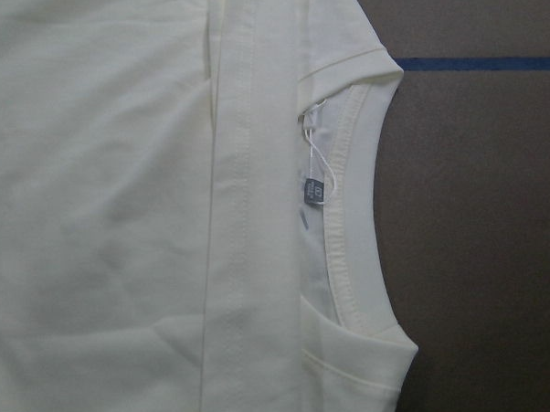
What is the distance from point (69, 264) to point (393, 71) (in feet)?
0.74

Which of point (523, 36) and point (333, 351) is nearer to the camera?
point (333, 351)

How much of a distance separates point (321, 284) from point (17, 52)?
0.26 metres

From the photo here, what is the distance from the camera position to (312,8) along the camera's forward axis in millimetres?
297

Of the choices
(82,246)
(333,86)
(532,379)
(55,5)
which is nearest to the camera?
(532,379)

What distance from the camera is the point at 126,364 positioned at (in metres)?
0.22

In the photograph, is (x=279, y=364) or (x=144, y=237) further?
(x=144, y=237)

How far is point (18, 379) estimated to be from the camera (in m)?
0.22

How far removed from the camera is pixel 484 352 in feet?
0.69

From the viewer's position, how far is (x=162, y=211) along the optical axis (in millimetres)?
246

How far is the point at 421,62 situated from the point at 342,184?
104mm

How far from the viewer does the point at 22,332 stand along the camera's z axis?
8.89 inches

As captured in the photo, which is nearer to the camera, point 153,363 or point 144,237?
point 153,363

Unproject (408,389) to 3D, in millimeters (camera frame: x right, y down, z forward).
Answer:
(65, 90, 206)

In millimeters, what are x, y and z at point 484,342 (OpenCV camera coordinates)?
(106, 69, 212)

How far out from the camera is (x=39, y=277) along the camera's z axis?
0.775 feet

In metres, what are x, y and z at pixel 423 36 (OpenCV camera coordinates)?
(0.100, -0.115, 0.282)

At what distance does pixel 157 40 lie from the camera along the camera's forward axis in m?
0.29

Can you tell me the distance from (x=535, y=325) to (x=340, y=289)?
10.0cm

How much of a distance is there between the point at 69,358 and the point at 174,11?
238mm

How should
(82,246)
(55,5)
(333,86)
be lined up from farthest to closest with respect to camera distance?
(55,5) > (333,86) > (82,246)

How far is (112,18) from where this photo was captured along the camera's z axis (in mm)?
304

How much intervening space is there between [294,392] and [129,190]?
0.479 feet
